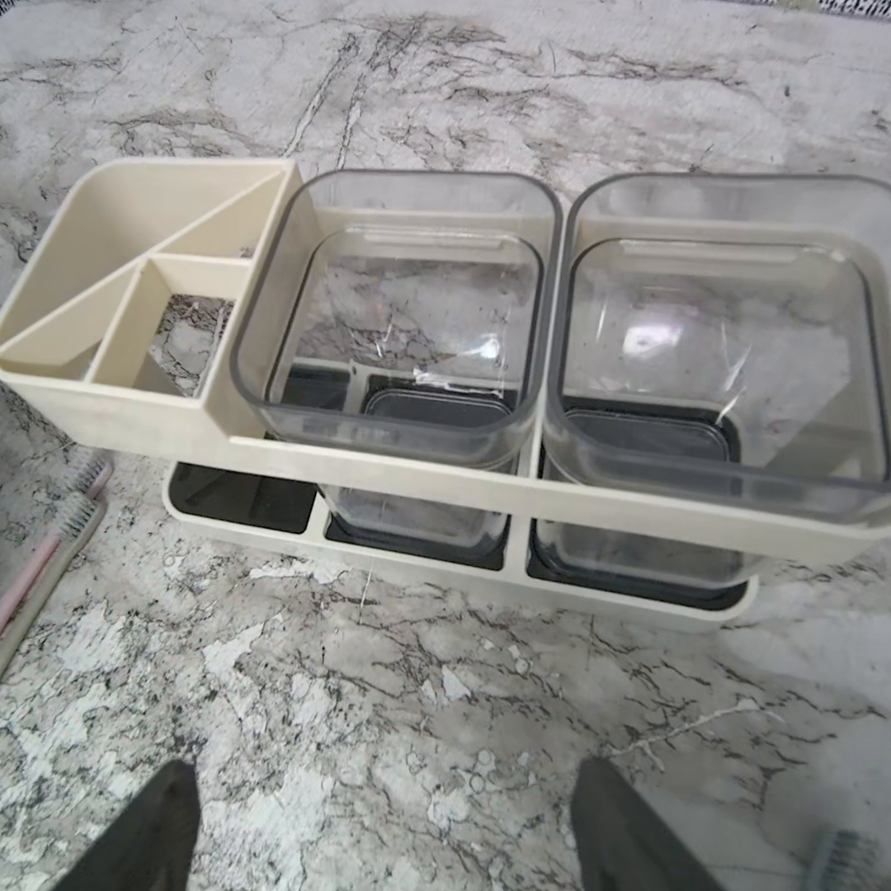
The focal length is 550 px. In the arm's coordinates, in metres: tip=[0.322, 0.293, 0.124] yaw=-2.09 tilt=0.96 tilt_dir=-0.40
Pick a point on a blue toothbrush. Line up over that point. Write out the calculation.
Blue toothbrush: pixel (829, 890)
Where the gripper would land: (437, 796)
Gap right in the picture ≈ 0.114 m
Gap up in the picture ≈ -0.021 m
Picture right, in the arm's axes = (cos(yaw), sin(yaw)) = (cos(-2.09), sin(-2.09)) = (-0.496, -0.868)
Picture up, in the arm's axes = (-sin(yaw), cos(yaw)) = (0.868, -0.496)
Move = gap right * picture right + gap up * picture up = 0.114 * (-0.496, -0.868) + (-0.021) * (0.868, -0.496) = (-0.075, -0.089) m
Goal = tip + move = (0.322, 0.293) + (-0.075, -0.089) = (0.247, 0.204) m
Length of the move = sqrt((-0.075)^2 + (-0.089)^2) = 0.116 m
Lined up already (within 0.02 m)? 0.116 >= 0.02, so no
